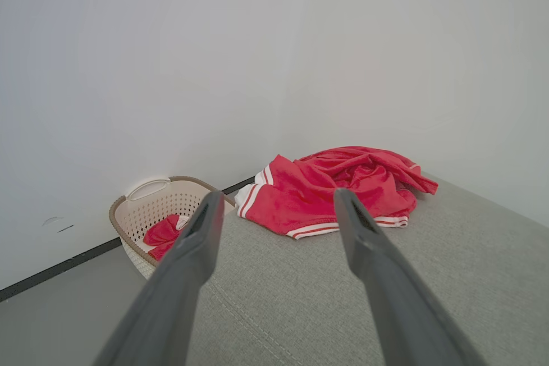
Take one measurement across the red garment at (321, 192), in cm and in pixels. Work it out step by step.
True size ≈ 30.1 cm
Endpoints: (236, 203), (430, 180)
Size in pixels = sqrt((430 - 236)^2 + (203 - 180)^2) = 195 px
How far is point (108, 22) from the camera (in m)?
0.481
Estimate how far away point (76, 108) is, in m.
0.498
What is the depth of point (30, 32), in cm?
40.4
